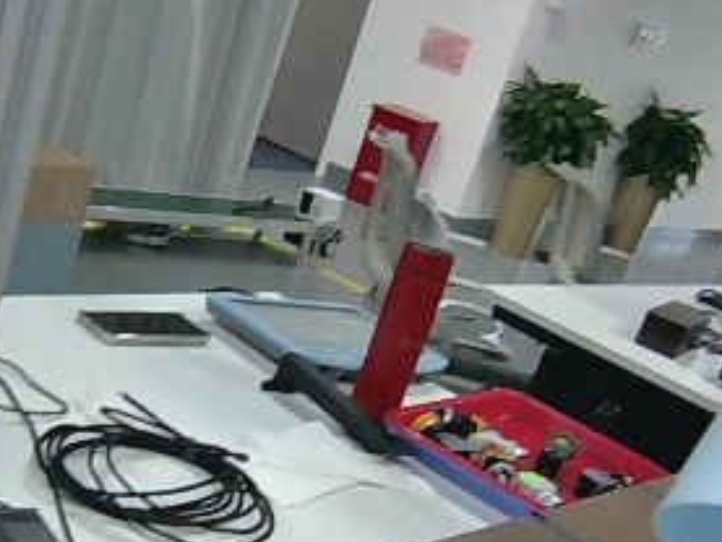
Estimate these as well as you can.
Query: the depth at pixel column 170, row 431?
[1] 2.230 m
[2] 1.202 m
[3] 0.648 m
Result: [2] 1.202 m
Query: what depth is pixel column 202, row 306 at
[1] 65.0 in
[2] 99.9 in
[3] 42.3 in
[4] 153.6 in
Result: [1] 65.0 in
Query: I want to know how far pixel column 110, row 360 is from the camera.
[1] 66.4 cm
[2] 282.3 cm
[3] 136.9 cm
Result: [3] 136.9 cm
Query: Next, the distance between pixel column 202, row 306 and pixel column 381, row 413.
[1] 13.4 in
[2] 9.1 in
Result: [1] 13.4 in
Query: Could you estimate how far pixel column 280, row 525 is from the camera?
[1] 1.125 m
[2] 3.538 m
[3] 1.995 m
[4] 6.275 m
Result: [1] 1.125 m
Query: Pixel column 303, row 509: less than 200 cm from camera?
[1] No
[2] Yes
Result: [2] Yes
